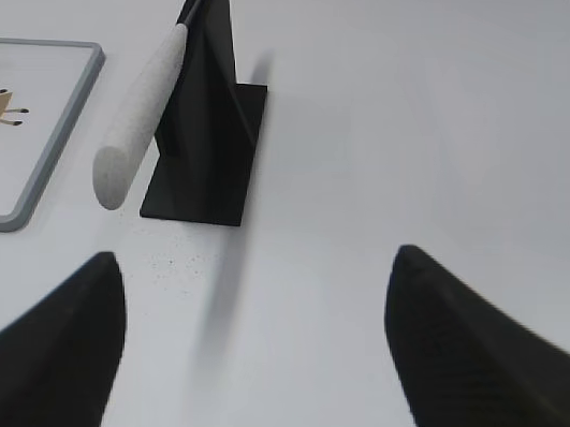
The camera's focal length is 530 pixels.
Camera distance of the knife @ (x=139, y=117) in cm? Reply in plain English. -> Looks like 25.7 centimeters.
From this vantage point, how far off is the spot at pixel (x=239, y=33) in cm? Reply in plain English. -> Roughly 53.0 centimeters from the viewpoint.
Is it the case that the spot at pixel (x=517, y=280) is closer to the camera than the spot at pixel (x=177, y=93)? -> No.
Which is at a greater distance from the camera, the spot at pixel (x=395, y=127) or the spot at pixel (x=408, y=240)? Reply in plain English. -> I'd go with the spot at pixel (x=395, y=127).
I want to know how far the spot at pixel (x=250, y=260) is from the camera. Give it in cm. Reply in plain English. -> It's roughly 37.7 centimeters from the lens.
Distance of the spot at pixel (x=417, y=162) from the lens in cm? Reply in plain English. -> The depth is 42.9 centimeters.
